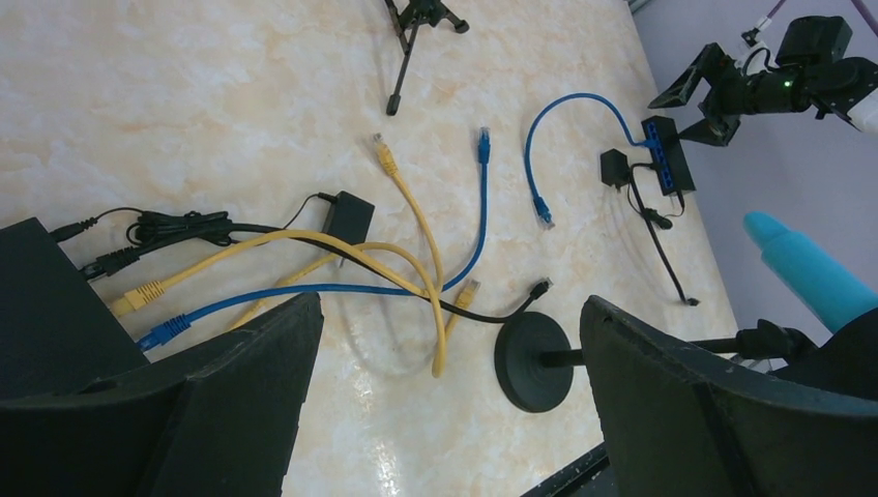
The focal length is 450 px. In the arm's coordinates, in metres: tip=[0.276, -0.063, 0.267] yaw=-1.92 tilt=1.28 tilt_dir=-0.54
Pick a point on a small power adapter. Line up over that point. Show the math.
Small power adapter: pixel (349, 216)
Going straight down, the gripper lands at: (274, 369)
Error right in the picture ≈ 0.041 m
Error up in the picture ≈ 0.130 m
Picture right, in the arm's axes = (cos(yaw), sin(yaw)) = (cos(-1.92), sin(-1.92)) = (-0.342, -0.940)
Picture up, in the arm's axes = (-sin(yaw), cos(yaw)) = (0.940, -0.342)
Move = error right · picture right + error up · picture up = 0.041 · (-0.342, -0.940) + 0.130 · (0.940, -0.342) = (0.108, -0.083) m
New position = tip + move = (0.276, -0.063) + (0.108, -0.083) = (0.384, -0.146) m
Length of the move = √(0.108² + (-0.083)²) = 0.136 m
Lined up before the move (within 0.02 m)? 0.136 ≥ 0.02, so no
